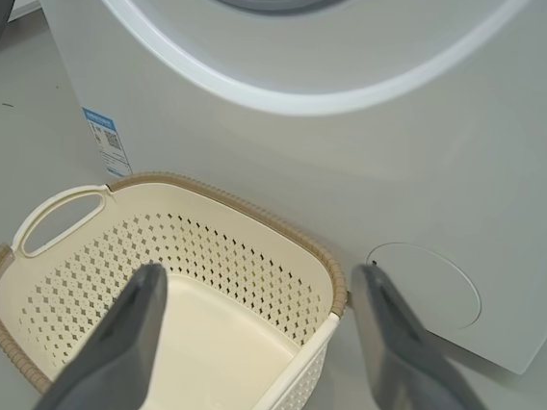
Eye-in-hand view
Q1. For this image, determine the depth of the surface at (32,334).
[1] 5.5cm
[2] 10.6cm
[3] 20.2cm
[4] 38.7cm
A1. [4]

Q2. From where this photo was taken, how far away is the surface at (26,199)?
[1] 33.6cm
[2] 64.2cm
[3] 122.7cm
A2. [2]

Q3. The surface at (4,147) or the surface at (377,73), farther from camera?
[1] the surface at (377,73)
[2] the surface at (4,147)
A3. [2]

